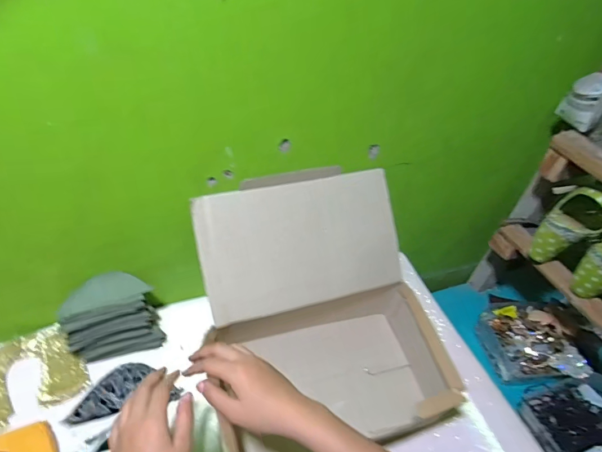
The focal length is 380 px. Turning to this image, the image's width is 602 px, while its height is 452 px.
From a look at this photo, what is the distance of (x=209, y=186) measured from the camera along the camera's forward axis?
1.772 feet

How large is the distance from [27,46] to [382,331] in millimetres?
631

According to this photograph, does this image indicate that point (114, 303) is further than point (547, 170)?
No

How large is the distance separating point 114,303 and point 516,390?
74.4cm

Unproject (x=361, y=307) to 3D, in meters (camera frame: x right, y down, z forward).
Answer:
(0.104, 0.143, 0.659)

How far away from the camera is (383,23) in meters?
0.480

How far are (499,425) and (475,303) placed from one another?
38.1 centimetres

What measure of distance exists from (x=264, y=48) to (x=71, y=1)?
19.1cm

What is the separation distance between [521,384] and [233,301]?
1.894 feet

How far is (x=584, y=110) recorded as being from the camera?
60.9 centimetres

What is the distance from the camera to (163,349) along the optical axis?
2.031 ft

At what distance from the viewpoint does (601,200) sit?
0.593 meters

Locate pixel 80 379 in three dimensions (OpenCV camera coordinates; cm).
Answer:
(-34.5, 24.0, 57.0)

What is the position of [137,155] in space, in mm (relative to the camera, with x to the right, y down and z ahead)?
(-208, -89, 475)

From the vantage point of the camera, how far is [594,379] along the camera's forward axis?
0.722 metres

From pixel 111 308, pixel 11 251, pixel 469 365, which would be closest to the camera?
pixel 11 251

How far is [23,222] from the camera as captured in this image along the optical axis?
0.466 meters

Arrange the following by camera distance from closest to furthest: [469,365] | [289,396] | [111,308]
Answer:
[289,396], [111,308], [469,365]

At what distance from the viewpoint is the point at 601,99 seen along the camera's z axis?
60.0cm

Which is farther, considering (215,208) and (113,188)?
(215,208)

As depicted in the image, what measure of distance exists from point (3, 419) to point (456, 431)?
66.4cm

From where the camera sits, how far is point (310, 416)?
368 mm

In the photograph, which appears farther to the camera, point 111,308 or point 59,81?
point 111,308
